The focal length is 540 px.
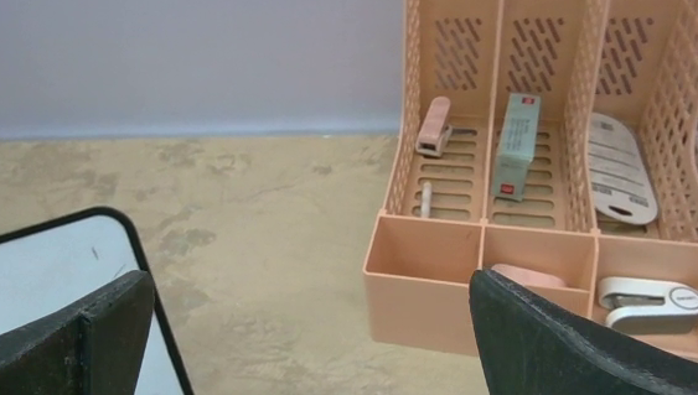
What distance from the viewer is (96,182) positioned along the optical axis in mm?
658

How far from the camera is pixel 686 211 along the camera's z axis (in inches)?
17.65

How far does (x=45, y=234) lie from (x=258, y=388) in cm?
21.0

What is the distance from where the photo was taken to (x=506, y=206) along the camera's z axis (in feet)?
1.810

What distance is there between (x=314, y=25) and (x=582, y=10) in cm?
27.7

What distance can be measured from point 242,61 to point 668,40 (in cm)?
45.3

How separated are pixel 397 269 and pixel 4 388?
391 millimetres

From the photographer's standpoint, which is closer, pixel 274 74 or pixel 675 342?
pixel 675 342

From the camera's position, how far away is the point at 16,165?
27.74 inches

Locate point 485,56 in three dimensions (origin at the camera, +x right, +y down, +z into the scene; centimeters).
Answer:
(14.6, -15.2, 60.1)

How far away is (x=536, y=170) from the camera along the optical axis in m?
0.586

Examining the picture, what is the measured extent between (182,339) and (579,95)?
435 millimetres

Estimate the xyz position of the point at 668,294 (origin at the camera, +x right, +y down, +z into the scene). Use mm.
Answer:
(231, 71, 400)

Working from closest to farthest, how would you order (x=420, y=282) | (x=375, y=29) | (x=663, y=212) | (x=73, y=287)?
1. (x=73, y=287)
2. (x=420, y=282)
3. (x=663, y=212)
4. (x=375, y=29)

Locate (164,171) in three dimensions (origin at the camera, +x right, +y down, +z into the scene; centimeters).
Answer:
(-23.1, -3.2, 66.2)

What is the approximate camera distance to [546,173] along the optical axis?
58.1 centimetres

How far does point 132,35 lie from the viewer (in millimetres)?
652

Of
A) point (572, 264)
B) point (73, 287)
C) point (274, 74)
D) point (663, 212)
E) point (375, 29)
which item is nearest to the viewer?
point (73, 287)

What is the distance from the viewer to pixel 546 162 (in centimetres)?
59.4

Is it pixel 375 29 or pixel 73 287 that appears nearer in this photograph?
pixel 73 287

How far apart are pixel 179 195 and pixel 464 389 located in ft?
1.267

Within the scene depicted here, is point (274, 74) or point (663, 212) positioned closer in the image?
point (663, 212)

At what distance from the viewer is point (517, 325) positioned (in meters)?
0.117
